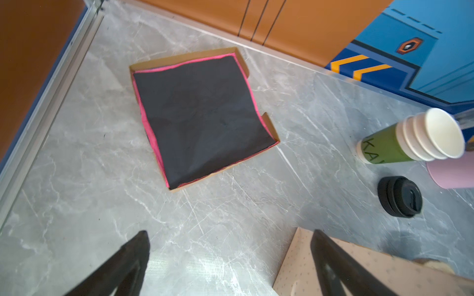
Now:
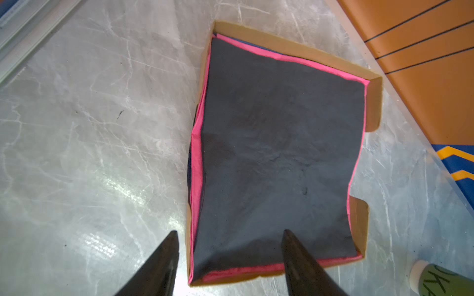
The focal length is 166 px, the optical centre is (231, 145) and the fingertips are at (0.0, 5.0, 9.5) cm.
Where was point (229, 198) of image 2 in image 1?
[178, 144]
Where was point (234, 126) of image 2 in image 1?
[164, 109]
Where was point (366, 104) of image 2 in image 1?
[240, 65]
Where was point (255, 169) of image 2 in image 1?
[186, 124]
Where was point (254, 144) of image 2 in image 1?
[179, 112]
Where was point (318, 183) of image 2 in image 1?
[231, 115]
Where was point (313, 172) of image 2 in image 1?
[223, 110]
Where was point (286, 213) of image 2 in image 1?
[219, 140]
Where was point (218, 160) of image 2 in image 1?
[161, 127]
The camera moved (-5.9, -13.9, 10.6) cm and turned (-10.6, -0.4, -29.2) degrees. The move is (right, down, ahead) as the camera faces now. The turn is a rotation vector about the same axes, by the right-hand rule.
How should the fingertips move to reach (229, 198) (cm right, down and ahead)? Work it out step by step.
In image 1: (178, 144)
Lens distortion: small
Without the rotation = (178, 144) rotated by (10.6, 0.4, 29.2) degrees = (193, 88)
Disparity in y = 88 − 198 = -110 px
Pixels from centre = 88 − 145 = -57 px
Depth = (focal length × move down − pixels from centre × move ahead) ÷ disparity = (166 × (-13.9) − (-57) × 10.6) ÷ (-110) = (-2307.4 − (-604.2)) ÷ (-110) = -1703.2 ÷ (-110) = 15.5 cm
Right of the camera ≈ -0.2 cm
Down from the camera ≈ 4.6 cm
Offset = (right, down, depth) − fingertips = (-0.2, 4.6, 15.5) − (0.0, 5.0, 9.5) = (-0.2, -0.4, 6.0) cm
If I closed now, would that point be between the fingertips? no
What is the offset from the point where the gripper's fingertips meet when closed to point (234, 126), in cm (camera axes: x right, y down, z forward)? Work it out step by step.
In image 1: (164, 109)
Lens distortion: small
Without the rotation = (164, 109) rotated by (10.6, 0.4, 29.2) degrees = (196, 46)
Disparity in y = 46 − 126 = -80 px
Pixels from centre = 46 − 145 = -99 px
Depth = (focal length × move down − pixels from centre × move ahead) ÷ disparity = (166 × (-13.9) − (-99) × 10.6) ÷ (-80) = (-2307.4 − (-1049.4)) ÷ (-80) = -1258 ÷ (-80) = 15.7 cm
Right of the camera = (x − centre x) × depth ÷ focal length = (234 − 231) × 15.7 ÷ 166 = 0.3 cm
Down from the camera = (y − centre y) × depth ÷ focal length = (126 − 145) × 15.7 ÷ 166 = -1.8 cm
Offset = (right, down, depth) − fingertips = (0.3, -1.8, 15.7) − (0.0, 5.0, 9.5) = (0.3, -6.8, 6.2) cm
If I closed now, would that point be between the fingertips? no
